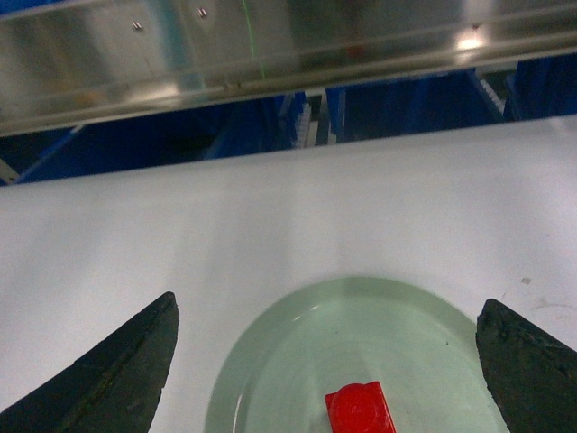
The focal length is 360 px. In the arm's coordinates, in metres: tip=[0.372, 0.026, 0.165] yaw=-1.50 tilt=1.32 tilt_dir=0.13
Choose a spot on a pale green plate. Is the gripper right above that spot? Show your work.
Pale green plate: pixel (288, 361)
Spot straight below the gripper: below the image
Gap right in the image ≈ -0.046 m
Gap up in the image ≈ 0.055 m
Image right, in the arm's axes = (cos(yaw), sin(yaw)) = (cos(-1.50), sin(-1.50)) = (0.071, -0.997)
Image up, in the arm's axes = (-sin(yaw), cos(yaw)) = (0.997, 0.071)
Move = gap right × image right + gap up × image up = -0.046 × (0.071, -0.997) + 0.055 × (0.997, 0.071) = (0.052, 0.050) m
Target = tip + move = (0.372, 0.026) + (0.052, 0.050) = (0.424, 0.076) m
Length of the move = √(0.052² + 0.050²) = 0.072 m
Lined up (within 0.02 m)? 0.072 ≥ 0.02, so no
